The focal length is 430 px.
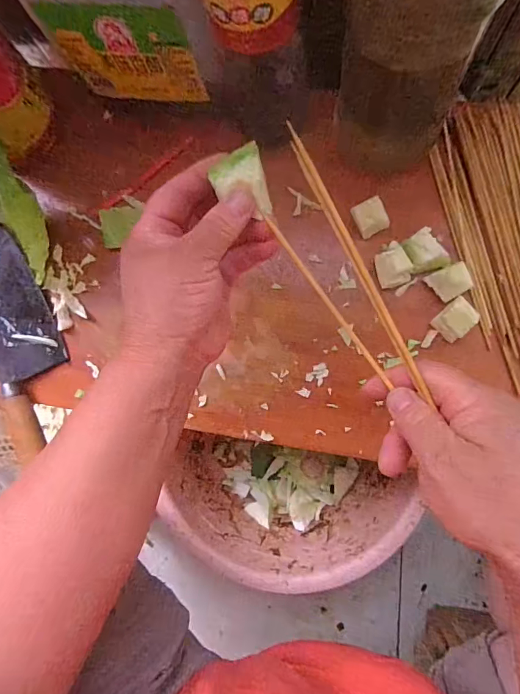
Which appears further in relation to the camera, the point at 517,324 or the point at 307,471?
the point at 307,471

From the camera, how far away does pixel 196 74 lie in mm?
421

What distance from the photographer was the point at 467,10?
0.915 ft

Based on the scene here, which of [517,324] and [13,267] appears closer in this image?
[517,324]

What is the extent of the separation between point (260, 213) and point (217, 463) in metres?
0.523

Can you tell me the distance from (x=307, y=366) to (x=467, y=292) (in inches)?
7.15

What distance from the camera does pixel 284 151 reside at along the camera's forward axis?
1.534ft

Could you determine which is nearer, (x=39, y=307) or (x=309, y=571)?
(x=39, y=307)

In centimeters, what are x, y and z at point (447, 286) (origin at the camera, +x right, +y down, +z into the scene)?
(19.1, -6.1, 43.3)

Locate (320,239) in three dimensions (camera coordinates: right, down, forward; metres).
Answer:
(0.066, -0.116, 0.467)

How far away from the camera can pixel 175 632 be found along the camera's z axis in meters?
0.359

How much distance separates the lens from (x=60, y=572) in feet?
0.778

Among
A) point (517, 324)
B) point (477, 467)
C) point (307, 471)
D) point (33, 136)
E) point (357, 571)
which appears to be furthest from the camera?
point (307, 471)

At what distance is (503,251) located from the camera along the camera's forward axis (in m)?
0.430

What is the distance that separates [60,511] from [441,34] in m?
0.395

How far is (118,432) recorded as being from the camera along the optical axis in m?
0.254

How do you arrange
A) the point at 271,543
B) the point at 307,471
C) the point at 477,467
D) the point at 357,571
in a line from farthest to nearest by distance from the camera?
the point at 307,471 > the point at 271,543 > the point at 357,571 > the point at 477,467

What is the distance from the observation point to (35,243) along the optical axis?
1.486 feet

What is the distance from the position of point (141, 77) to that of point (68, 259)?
8.13 inches

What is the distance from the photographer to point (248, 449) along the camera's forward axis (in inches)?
28.15

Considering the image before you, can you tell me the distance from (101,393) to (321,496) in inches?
20.12

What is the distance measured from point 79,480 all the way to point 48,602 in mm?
64

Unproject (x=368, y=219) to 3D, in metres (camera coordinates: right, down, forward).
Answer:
(0.112, -0.130, 0.440)
